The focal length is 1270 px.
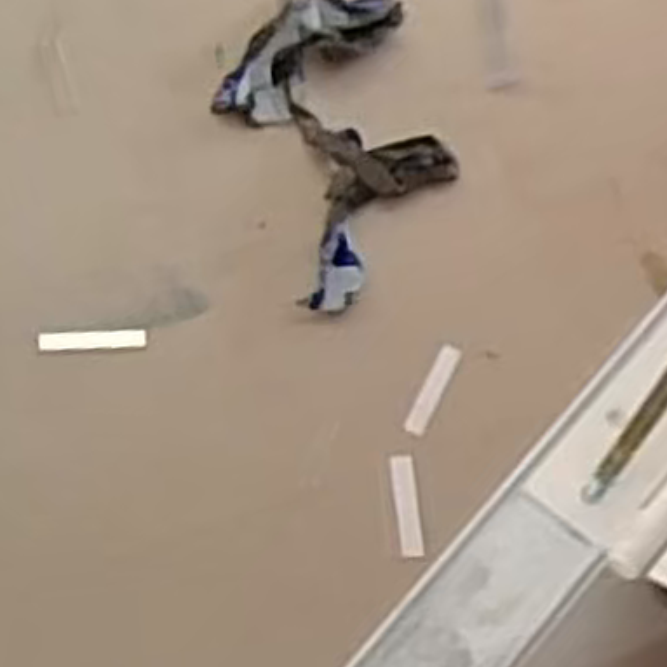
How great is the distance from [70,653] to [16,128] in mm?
574

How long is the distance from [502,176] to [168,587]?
1.847ft

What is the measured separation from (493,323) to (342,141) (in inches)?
10.07

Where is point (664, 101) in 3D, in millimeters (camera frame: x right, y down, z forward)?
(356, -246, 1441)

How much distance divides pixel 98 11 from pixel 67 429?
500 millimetres

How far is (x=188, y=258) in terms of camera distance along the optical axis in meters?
1.392

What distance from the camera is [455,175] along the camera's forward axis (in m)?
1.400

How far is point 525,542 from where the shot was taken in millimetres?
369

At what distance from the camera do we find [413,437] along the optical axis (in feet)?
4.135

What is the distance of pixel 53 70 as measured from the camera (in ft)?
4.712

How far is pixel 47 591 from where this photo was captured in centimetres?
121.6

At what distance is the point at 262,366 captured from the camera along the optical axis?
4.245 ft

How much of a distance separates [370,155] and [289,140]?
0.320 feet

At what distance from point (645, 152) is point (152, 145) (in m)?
0.529

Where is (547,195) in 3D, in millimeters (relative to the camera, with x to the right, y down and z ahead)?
(224, -141, 1385)

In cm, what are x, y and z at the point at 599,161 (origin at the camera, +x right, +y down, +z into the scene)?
(28.1, -17.9, 140.2)

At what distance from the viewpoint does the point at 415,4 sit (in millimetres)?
1499

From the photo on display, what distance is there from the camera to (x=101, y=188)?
140.0 centimetres
